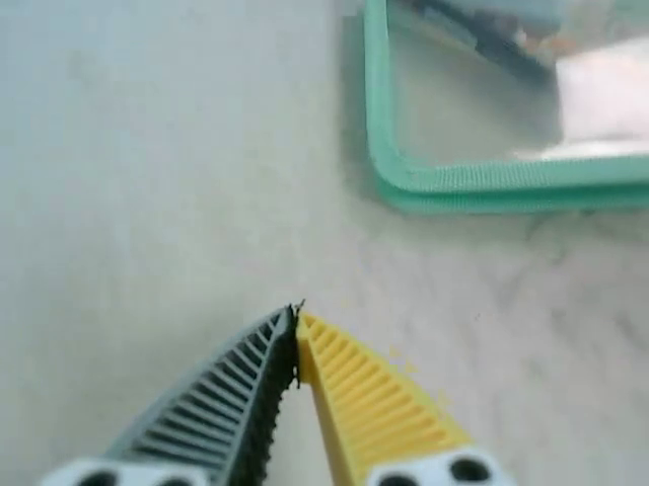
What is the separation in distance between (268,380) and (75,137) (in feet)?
0.73

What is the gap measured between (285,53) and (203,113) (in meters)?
0.06

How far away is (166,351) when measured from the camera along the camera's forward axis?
19.9 centimetres

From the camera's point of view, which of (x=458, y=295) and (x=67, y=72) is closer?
(x=458, y=295)

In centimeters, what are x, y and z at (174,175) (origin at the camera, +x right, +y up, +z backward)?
(-7.8, 3.4, -24.0)

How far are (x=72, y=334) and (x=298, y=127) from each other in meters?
0.15

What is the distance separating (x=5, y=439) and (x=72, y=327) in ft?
0.17

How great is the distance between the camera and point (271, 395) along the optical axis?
106 mm

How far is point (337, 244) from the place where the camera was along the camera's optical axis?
0.21 meters

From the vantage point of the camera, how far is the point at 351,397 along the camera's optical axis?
0.10 metres

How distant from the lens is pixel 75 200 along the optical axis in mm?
242

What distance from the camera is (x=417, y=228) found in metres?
0.20

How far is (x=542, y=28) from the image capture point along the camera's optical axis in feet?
0.79

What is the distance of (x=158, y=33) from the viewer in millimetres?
288

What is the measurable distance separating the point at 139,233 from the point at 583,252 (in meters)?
0.20

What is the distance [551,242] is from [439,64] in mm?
107

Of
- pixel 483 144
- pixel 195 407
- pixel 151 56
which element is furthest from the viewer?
pixel 151 56

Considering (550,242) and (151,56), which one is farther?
(151,56)

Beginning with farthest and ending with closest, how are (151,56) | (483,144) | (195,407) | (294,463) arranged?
(151,56) → (483,144) → (294,463) → (195,407)

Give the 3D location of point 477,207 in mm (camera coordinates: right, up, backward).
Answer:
(67, 15, -201)

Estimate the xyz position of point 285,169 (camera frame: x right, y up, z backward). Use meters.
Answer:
(-0.020, 0.036, -0.230)

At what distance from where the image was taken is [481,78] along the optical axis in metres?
0.23

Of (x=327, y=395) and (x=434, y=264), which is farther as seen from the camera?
(x=434, y=264)
